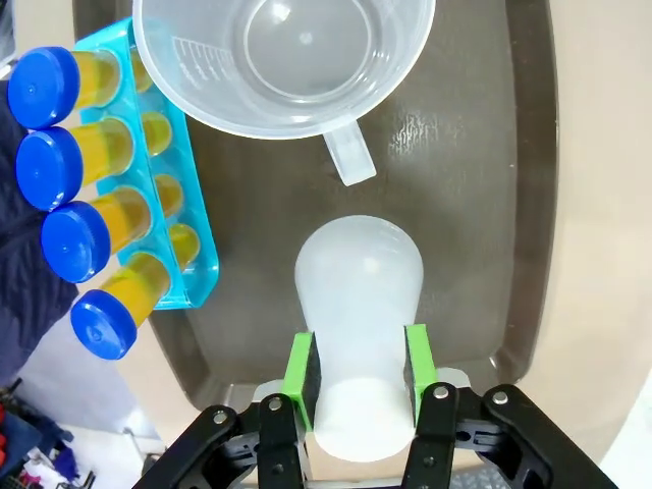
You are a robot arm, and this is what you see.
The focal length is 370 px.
depth of point (99,464) 2030 mm
Which has the lower depth value, the tube rack at (178,174) or point (52,362)? the tube rack at (178,174)
400 mm — is point (349,198) closer than that to the camera? Yes or no? yes
Tell me how far into the scene point (440,64) sits, measured from the camera. 196 mm
Tell me the distance from the viewpoint to point (622,112). 201 mm
